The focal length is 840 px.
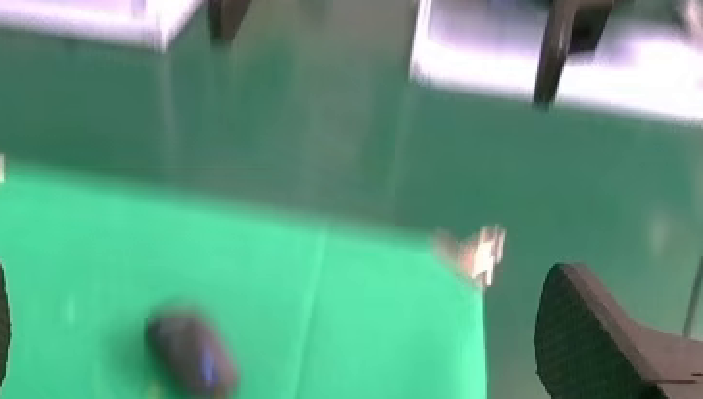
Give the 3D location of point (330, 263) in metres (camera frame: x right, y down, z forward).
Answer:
(-0.019, 0.053, 0.702)

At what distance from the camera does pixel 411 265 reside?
0.714m

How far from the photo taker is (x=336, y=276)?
2.274ft

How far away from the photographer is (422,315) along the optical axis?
676 millimetres

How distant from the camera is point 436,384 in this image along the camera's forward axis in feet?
2.064

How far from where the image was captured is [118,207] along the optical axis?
717mm

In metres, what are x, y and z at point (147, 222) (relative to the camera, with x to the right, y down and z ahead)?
(-0.177, 0.020, 0.709)

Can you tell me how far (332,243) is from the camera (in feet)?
2.358

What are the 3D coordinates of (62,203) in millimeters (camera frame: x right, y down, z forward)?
(-255, 3, 713)

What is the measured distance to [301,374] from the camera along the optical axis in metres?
0.617

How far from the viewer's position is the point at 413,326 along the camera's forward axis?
66.6 centimetres

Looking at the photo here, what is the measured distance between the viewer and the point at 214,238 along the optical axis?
70.6 cm
